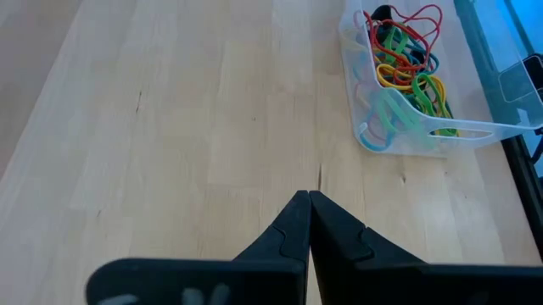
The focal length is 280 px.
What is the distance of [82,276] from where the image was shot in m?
0.18

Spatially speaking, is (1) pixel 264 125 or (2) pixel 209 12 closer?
(1) pixel 264 125

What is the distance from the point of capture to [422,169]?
0.904 ft

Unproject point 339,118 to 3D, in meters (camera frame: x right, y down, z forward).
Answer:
(0.066, -0.038, 0.277)

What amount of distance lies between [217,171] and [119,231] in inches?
3.25

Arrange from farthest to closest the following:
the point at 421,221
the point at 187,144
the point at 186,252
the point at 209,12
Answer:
the point at 209,12 > the point at 421,221 > the point at 187,144 > the point at 186,252

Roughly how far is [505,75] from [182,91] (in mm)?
374

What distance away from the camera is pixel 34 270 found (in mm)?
174

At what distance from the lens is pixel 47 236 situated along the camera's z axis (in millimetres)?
183

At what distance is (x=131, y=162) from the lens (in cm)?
21.4

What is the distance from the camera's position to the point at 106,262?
185mm

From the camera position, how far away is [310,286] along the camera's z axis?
207 millimetres

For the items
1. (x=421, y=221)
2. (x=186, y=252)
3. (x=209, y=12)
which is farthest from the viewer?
(x=209, y=12)

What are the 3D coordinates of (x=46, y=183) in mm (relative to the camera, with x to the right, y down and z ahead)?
(-163, 20, 195)

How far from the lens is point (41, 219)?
186 mm

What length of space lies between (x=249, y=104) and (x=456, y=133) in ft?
0.62

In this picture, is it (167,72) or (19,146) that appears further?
(167,72)

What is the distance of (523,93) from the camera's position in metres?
0.31

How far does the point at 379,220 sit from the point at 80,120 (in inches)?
10.39

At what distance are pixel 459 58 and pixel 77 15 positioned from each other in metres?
0.45

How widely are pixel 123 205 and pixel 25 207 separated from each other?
0.201 ft

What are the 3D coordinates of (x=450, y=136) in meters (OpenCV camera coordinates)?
(0.155, -0.017, 0.240)
